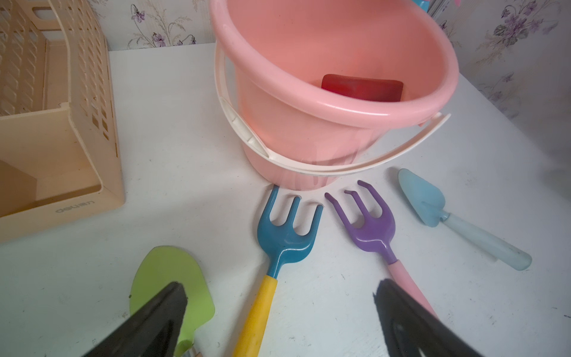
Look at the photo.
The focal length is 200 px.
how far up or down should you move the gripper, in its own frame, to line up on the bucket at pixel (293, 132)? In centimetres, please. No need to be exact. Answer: 4 up
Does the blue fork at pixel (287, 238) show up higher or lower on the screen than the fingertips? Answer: Higher
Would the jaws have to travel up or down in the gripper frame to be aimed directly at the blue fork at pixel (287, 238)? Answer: down
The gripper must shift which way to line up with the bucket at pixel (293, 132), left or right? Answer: right
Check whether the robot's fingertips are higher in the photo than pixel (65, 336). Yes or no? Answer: Yes
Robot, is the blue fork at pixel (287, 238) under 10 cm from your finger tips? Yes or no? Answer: No
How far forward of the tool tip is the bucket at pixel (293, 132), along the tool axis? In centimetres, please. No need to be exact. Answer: 10
